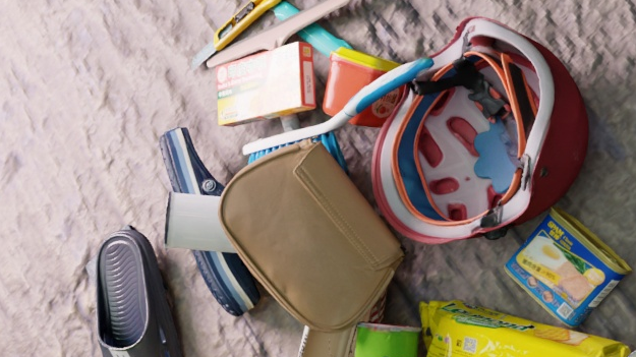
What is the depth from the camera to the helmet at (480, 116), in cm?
97.7
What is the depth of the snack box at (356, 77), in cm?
108.7
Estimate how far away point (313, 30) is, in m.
1.17
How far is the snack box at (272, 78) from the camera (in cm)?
113.7
